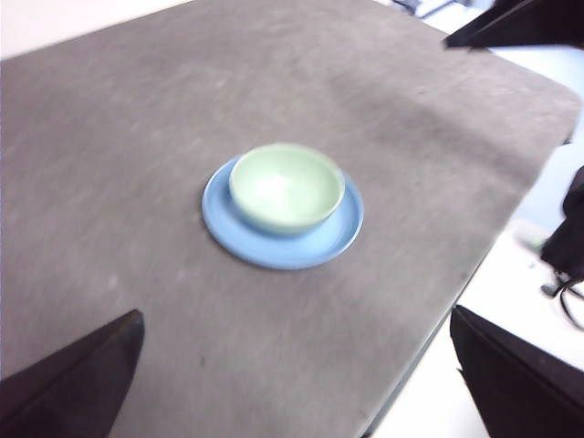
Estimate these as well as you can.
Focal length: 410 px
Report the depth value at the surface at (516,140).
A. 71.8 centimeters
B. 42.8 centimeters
A

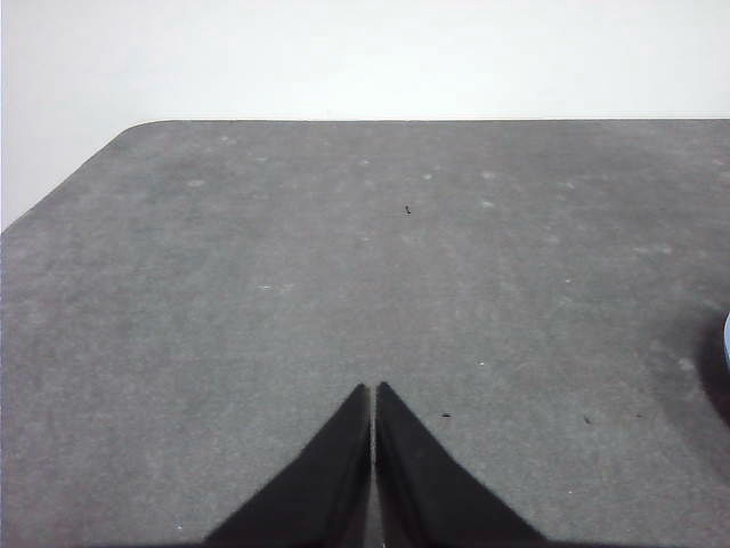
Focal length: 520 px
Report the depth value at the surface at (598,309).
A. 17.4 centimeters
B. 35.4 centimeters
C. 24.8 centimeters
B

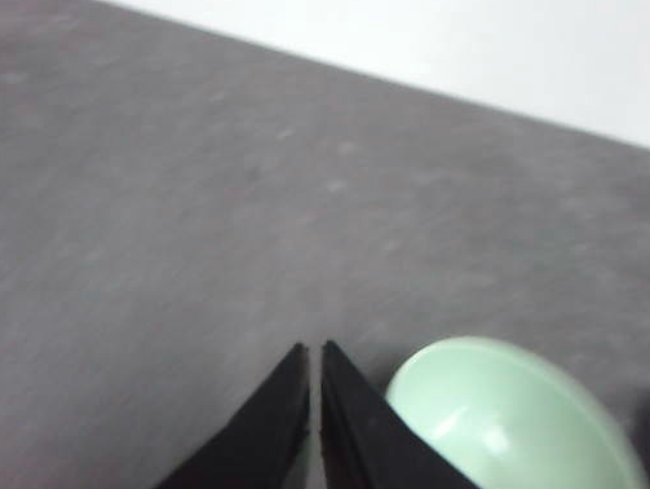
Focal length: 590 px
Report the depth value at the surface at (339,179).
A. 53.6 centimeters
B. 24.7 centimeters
A

